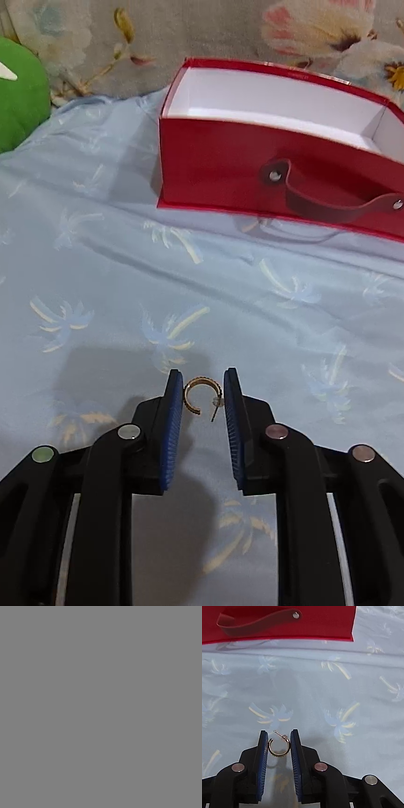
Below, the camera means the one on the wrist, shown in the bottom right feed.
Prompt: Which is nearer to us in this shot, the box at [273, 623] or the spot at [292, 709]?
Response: The spot at [292, 709].

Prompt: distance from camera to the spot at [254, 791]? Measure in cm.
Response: 6.3cm.

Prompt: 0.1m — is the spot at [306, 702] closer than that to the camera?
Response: No.

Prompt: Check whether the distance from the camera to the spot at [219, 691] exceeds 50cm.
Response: No.

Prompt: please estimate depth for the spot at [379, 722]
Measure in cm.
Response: 17.4cm.

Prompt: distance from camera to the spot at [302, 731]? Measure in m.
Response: 0.170m.

